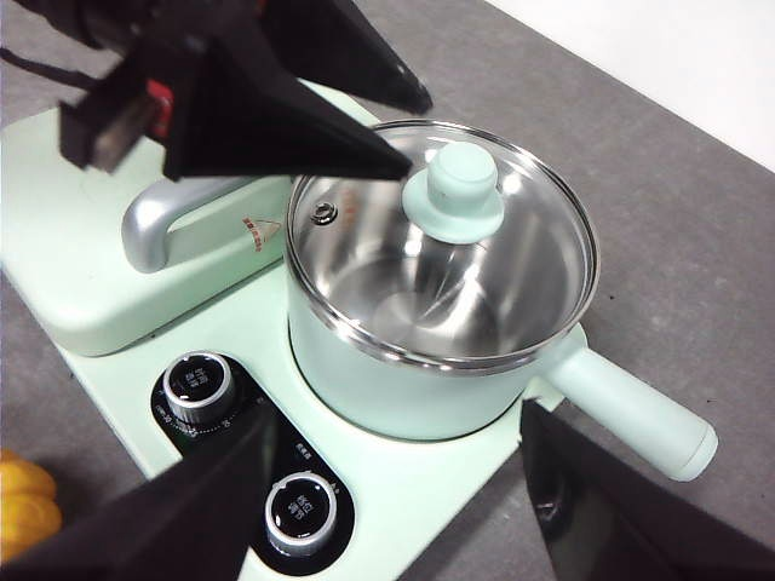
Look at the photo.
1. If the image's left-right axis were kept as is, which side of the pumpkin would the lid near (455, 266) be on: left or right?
Right.
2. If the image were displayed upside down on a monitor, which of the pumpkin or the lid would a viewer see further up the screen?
The pumpkin.
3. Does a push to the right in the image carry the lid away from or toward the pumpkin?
Away from.
